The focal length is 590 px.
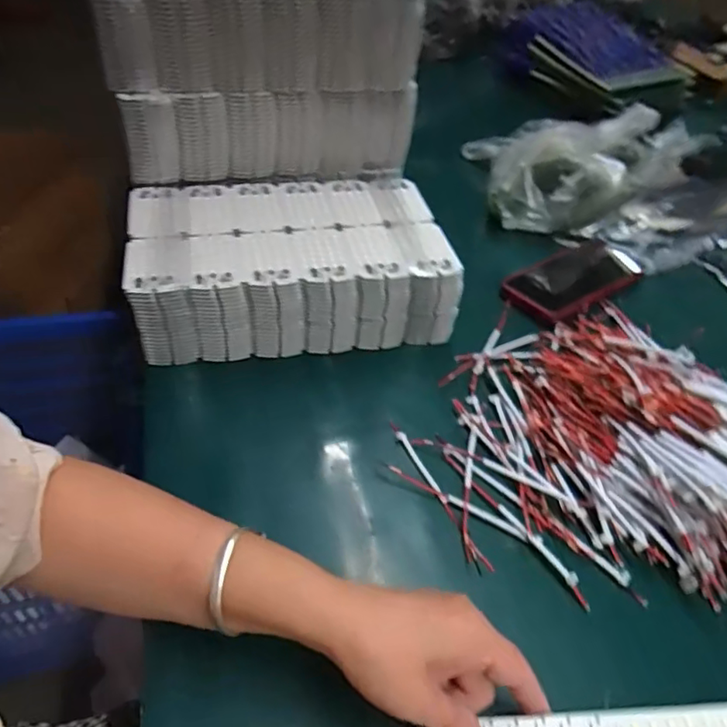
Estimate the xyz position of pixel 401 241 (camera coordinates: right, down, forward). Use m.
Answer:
(0.035, -0.118, 0.588)

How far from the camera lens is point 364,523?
44.2 centimetres

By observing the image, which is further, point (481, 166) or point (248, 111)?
point (481, 166)

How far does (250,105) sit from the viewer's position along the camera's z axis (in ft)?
1.957

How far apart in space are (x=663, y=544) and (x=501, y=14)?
47.39 inches

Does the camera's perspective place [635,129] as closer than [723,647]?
No

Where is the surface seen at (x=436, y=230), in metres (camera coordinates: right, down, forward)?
(0.071, -0.130, 0.599)

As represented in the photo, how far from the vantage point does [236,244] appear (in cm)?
56.0

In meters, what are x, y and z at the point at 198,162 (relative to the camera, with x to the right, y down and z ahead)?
(-0.181, -0.217, 0.643)

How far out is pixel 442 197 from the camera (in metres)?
0.856

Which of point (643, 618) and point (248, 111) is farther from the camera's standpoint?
point (248, 111)

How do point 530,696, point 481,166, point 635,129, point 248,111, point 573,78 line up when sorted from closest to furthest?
point 530,696, point 248,111, point 635,129, point 481,166, point 573,78

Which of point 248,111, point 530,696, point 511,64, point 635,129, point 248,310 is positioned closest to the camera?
point 530,696

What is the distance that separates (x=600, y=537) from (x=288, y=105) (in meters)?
0.495

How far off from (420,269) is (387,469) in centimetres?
19.0

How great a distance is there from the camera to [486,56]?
1.210m

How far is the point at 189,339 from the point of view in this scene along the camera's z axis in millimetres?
526

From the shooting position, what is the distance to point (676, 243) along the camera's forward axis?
2.454ft

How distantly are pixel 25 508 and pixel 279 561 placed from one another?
0.458 ft

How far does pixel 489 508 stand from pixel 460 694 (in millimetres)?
156

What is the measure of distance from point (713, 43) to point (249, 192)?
3.410ft

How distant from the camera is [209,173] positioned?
2.177 feet

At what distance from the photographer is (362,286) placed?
0.540 meters
